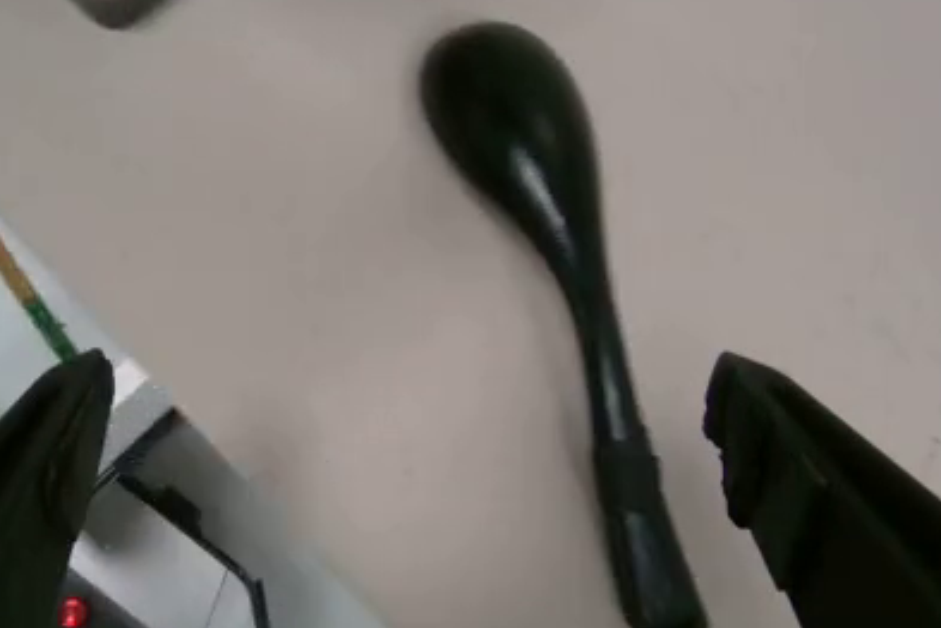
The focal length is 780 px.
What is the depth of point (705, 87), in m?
0.22
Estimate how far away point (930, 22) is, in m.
0.23
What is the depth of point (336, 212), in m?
0.20
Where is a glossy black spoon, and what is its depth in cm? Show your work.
Position in the image: (580, 324)
Endpoints: (471, 26), (708, 625)
Span in the image = sqrt((708 - 471)**2 + (625 - 26)**2) = 644 px
True span ~ 16.1 cm
Distance = focal length * true span / span in the image = 780 * 16.1 / 644 = 19.5 cm
